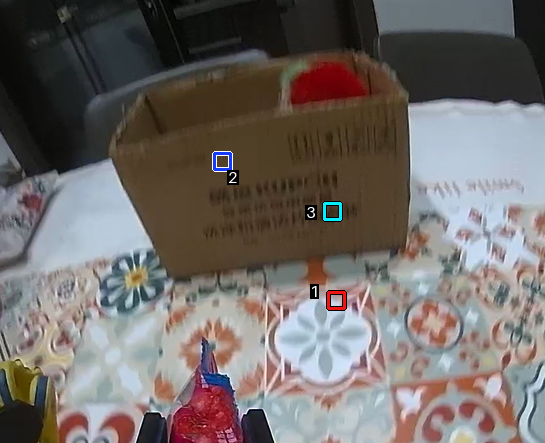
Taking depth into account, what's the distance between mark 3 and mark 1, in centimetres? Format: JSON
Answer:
{"answer_cm": 7.4}
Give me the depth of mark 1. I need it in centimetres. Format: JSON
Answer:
{"answer_cm": 32.6}
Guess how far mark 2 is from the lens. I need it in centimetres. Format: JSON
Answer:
{"answer_cm": 29.7}
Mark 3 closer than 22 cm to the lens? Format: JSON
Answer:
{"answer": false}
